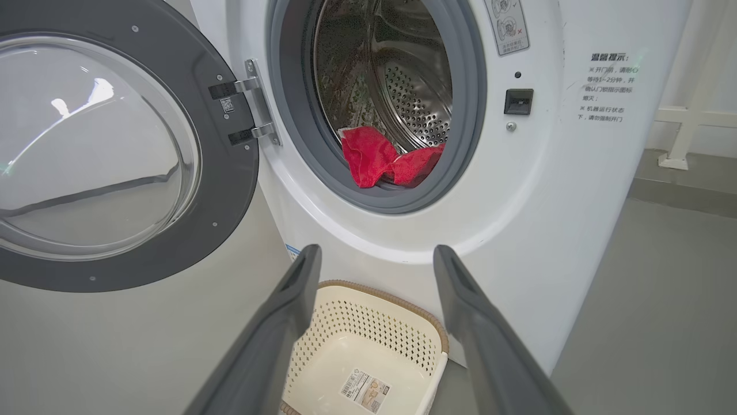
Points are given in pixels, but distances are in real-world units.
distance pixel [196, 246] and pixel [520, 176]
Answer:
19 in
For this image, determine the depth of pixel [196, 246].
Answer:
19 in
What's the z-distance of pixel [174, 211] from the camera?
Answer:
17 in
Camera-to-pixel [382, 67] range?
Answer:
24 in
